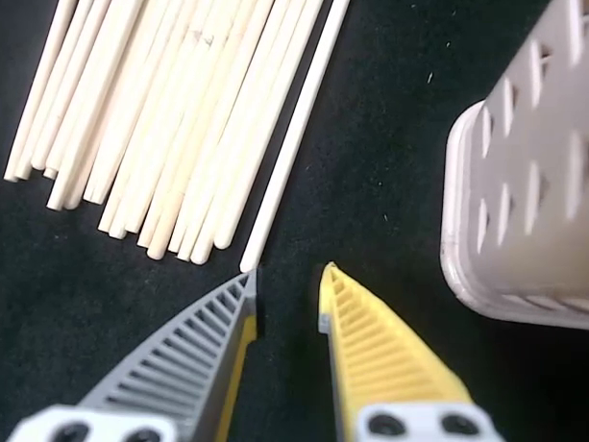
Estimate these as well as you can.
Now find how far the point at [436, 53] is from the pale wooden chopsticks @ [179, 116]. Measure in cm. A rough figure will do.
10
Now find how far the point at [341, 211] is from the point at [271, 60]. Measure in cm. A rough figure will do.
6
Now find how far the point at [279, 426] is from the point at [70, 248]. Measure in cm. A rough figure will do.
10
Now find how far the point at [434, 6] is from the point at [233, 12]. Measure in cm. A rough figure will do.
7
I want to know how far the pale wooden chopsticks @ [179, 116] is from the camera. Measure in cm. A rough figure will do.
16
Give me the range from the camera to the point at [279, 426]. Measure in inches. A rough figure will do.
6
